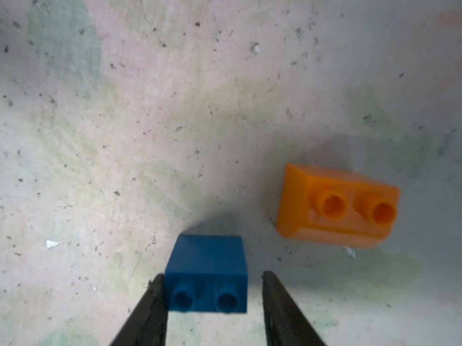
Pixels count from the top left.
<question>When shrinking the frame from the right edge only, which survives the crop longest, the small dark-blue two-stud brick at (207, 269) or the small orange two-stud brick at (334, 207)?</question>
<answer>the small dark-blue two-stud brick</answer>
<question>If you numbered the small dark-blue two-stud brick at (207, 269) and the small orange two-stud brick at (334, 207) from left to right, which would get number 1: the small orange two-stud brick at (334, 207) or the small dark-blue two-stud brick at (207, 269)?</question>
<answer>the small dark-blue two-stud brick</answer>
